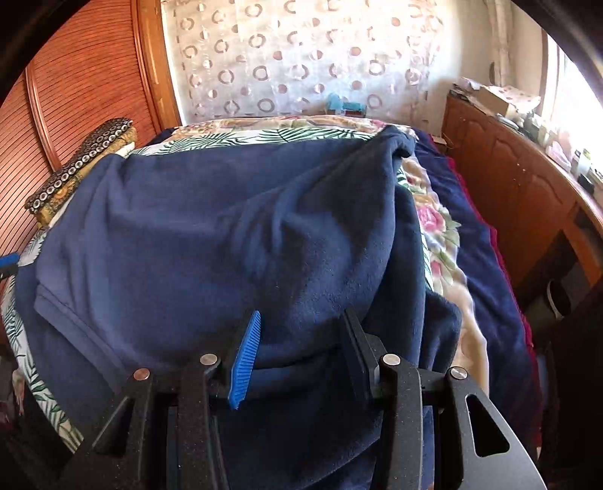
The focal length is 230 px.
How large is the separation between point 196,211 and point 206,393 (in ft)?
0.575

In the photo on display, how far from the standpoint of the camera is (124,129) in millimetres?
344

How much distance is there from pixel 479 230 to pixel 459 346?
1.296 ft

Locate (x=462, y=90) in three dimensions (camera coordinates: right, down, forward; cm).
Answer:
(125.9, -128.9, 109.2)

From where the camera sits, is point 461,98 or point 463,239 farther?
point 461,98

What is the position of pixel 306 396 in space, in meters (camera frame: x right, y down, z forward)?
(0.004, 0.072, 0.106)

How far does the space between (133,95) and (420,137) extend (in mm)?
1540

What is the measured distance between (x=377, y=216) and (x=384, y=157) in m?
0.063

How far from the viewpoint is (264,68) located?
1.422 metres

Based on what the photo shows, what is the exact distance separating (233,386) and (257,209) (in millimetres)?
142

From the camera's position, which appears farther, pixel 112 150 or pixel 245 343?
pixel 112 150

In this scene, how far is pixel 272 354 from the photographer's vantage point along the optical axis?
4.57 inches

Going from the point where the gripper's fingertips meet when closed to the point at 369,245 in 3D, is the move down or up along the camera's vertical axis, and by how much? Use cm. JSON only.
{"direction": "up", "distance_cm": 4.5}

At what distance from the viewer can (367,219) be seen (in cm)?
15.4

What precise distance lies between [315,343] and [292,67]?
6.667ft

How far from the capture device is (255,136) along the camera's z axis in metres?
0.323

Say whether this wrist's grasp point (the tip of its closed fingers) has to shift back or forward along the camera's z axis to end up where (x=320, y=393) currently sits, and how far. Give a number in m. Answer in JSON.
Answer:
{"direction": "back", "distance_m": 0.023}

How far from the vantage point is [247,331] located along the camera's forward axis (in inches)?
3.82

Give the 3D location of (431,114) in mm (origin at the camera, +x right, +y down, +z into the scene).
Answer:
(1119, -1216, 1452)

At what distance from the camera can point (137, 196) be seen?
0.738ft

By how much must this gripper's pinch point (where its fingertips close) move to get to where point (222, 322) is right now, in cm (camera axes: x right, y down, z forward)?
(-4.7, 0.2, 0.3)

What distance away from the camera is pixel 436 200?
644 mm

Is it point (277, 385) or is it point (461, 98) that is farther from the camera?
point (461, 98)

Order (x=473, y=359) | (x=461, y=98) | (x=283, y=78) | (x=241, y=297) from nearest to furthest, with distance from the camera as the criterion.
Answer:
(x=241, y=297) < (x=473, y=359) < (x=461, y=98) < (x=283, y=78)

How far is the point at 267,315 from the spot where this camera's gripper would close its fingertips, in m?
0.019

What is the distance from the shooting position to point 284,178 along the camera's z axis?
21.3 cm

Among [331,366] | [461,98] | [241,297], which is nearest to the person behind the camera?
[331,366]
